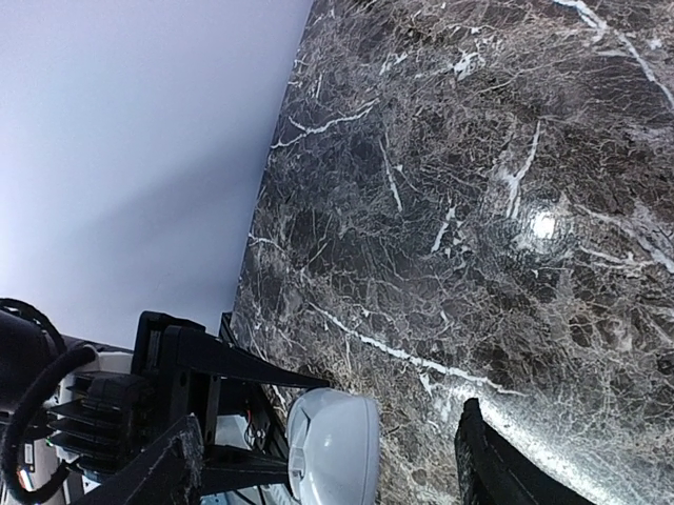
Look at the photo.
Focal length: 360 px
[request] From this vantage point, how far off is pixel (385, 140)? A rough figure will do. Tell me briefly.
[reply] I'd say 34 cm.
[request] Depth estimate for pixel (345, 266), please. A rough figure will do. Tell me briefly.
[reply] The depth is 37 cm.
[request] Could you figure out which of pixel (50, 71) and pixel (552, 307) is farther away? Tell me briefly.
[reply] My answer is pixel (50, 71).
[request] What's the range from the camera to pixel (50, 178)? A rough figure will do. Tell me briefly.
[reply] Approximately 48 cm.
